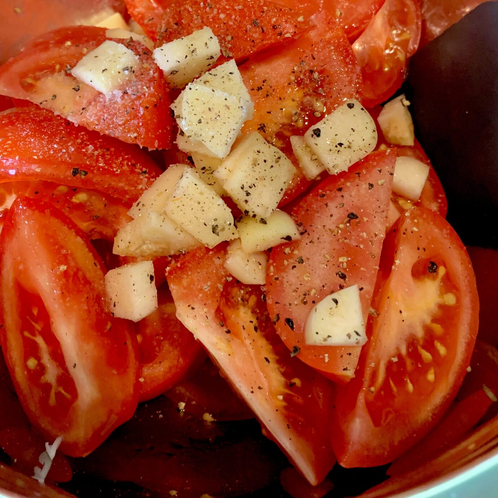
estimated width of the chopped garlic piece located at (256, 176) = 0.019 m.
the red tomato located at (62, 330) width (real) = 0.032 m.
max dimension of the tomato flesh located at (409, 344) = 0.064 m.
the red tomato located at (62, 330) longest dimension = 0.064 m.
